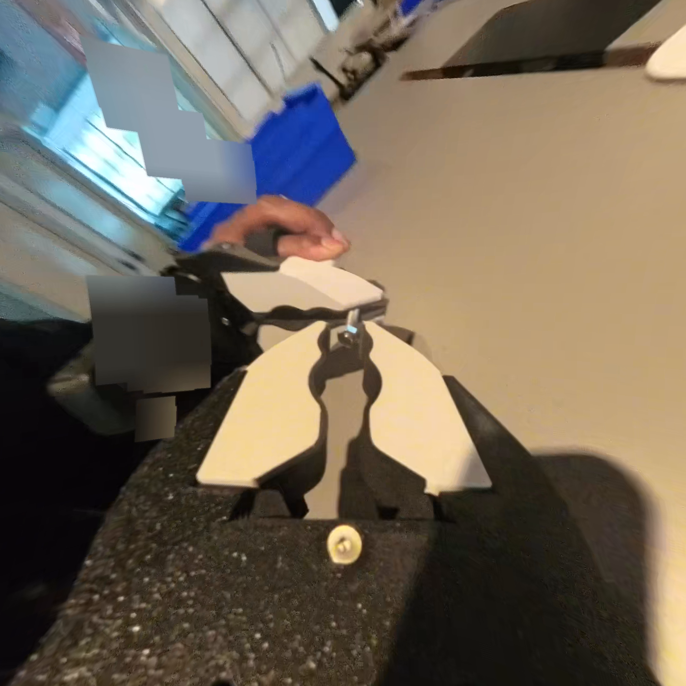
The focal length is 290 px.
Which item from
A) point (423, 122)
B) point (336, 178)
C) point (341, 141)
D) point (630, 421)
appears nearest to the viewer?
point (630, 421)

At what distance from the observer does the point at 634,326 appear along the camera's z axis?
0.128m

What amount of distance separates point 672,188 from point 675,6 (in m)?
0.187

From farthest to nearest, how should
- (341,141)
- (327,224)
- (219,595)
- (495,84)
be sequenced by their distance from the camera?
(341,141) → (495,84) → (327,224) → (219,595)

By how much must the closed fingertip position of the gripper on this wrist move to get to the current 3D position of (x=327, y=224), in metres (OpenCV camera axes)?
(-0.009, -0.065, 0.040)

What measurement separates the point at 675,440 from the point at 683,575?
42 mm

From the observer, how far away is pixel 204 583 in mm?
44

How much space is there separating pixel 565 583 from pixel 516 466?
0.071 ft

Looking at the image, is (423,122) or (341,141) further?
(341,141)

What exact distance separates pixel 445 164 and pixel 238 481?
0.326 m

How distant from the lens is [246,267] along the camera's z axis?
159mm

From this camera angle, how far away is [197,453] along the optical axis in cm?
6.7

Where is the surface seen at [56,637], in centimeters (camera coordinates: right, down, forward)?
(-4.2, 4.3, 4.2)

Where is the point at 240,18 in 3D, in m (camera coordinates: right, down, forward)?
(-1.595, -5.064, 4.485)

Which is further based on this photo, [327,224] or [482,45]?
[482,45]

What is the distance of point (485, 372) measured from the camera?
158mm

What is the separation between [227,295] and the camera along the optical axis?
0.181m

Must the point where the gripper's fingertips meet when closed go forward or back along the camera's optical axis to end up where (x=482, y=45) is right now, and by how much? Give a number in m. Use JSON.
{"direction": "forward", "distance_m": 0.224}

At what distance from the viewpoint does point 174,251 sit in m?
3.368

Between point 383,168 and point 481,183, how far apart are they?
6.45 inches

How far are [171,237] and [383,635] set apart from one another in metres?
4.982

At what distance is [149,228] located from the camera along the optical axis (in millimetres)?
3703

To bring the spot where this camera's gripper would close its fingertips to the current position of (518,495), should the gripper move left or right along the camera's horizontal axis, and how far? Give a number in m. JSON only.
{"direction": "right", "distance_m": 0.037}

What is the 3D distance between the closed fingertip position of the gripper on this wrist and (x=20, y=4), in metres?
3.276

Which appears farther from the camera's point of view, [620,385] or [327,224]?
[327,224]

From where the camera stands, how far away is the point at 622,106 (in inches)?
7.50

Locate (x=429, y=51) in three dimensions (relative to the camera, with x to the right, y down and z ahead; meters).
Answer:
(0.145, -0.488, 0.481)
